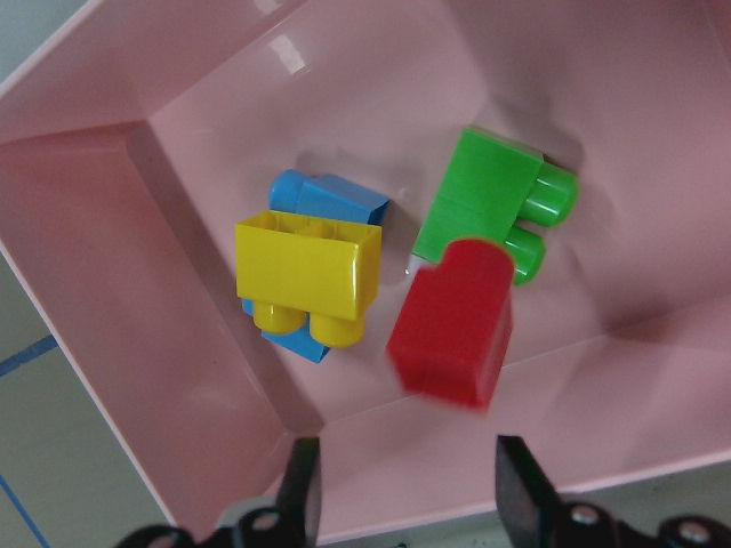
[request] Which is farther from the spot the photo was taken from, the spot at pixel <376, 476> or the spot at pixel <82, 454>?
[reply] I think the spot at pixel <82, 454>.
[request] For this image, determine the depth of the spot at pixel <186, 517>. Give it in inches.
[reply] It's roughly 10.7 inches from the lens.
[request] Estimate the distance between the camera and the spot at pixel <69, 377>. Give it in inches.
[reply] It's roughly 15.8 inches from the lens.
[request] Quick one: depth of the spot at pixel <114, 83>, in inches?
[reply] The camera is 10.1 inches from the spot at pixel <114, 83>.
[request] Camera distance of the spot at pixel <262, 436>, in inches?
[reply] The spot at pixel <262, 436> sits about 13.2 inches away.
